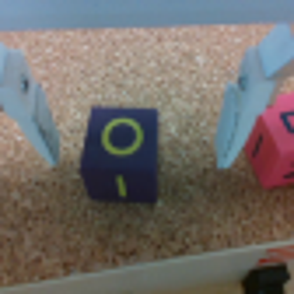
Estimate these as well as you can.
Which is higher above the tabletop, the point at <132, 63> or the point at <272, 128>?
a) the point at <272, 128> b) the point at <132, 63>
a
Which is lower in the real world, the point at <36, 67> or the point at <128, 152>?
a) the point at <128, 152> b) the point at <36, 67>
b
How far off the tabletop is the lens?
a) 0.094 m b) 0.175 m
b
